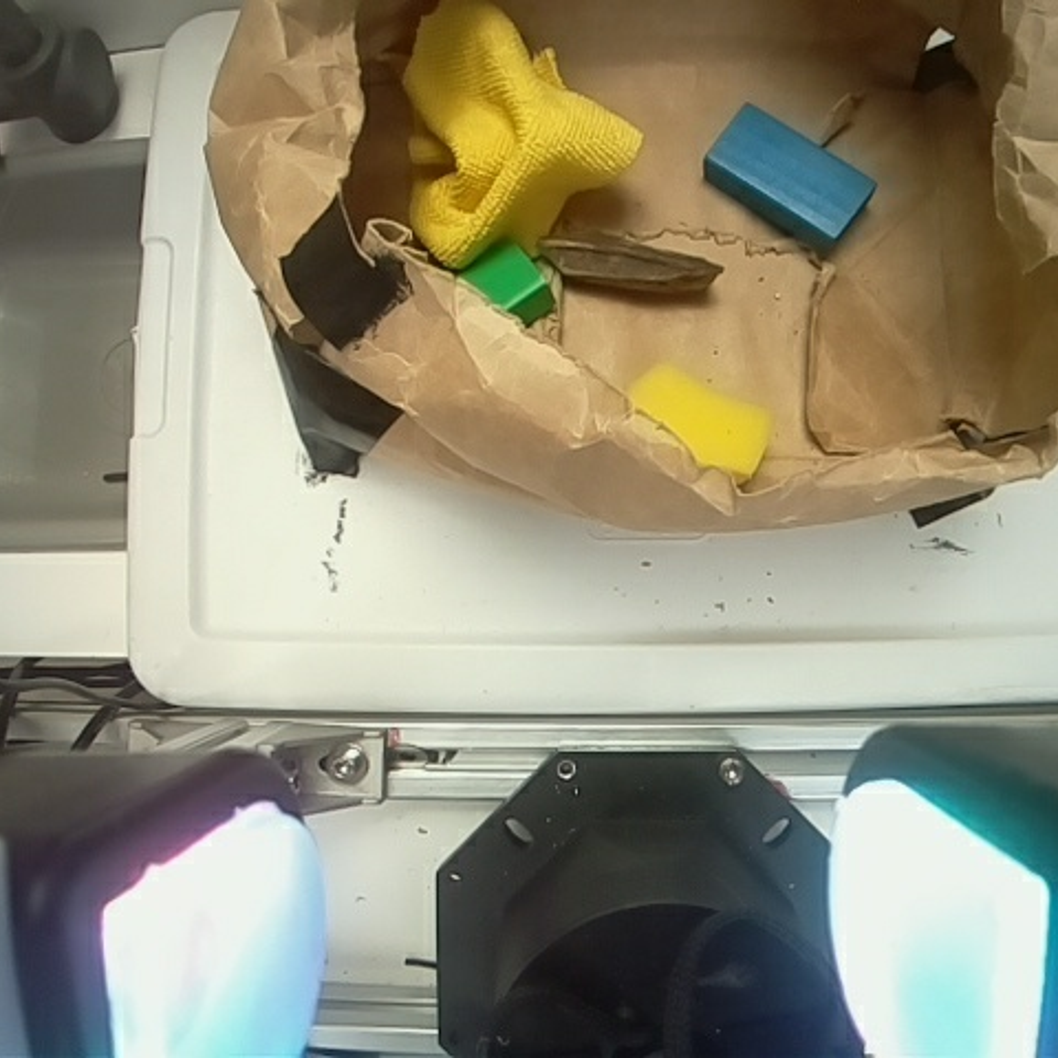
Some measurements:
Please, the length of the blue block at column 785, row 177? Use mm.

62 mm

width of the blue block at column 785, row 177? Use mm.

33 mm

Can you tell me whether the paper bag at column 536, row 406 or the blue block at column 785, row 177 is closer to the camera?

The paper bag

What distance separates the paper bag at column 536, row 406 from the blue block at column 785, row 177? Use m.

0.178 m

